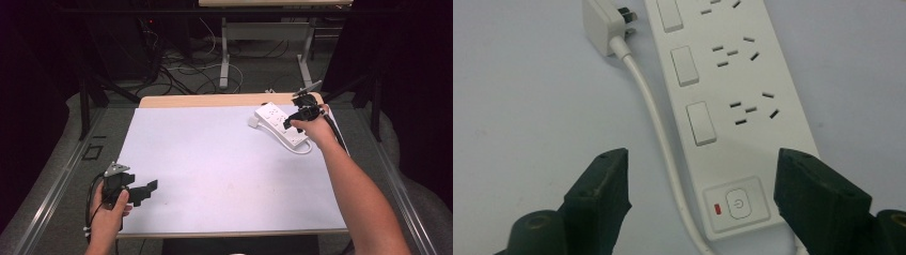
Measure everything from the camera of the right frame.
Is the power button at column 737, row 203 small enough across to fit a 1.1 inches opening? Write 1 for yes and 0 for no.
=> 1
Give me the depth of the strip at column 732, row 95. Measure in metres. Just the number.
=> 0.189
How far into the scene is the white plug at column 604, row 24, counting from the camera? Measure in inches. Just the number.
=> 7.6
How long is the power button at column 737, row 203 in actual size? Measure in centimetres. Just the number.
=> 1.8
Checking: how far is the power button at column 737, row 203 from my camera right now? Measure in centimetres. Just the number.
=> 17.4
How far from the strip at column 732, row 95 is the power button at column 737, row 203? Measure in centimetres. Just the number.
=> 7.3
